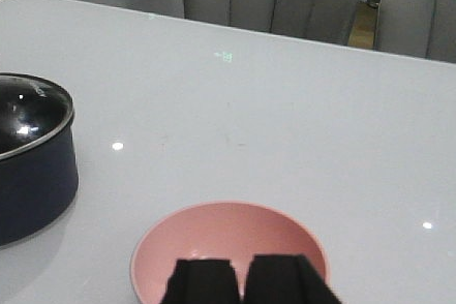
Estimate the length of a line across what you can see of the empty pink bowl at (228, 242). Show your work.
Actual span ≈ 13.6 cm
Opposite edges: (130, 268), (310, 233)
Apparent span = √((310 - 130)² + (268 - 233)²) = 183 px
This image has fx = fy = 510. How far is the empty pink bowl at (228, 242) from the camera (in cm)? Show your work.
Distance = focal length · actual span / apparent span = 510 · 13.6 / 183 = 37.9 cm
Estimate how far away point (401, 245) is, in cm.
45.4
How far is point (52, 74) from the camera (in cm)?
75.3
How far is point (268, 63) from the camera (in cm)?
81.5
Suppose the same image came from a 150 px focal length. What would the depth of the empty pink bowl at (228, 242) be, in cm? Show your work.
Distance = focal length · actual span / apparent span = 150 · 13.6 / 183 = 11.1 cm
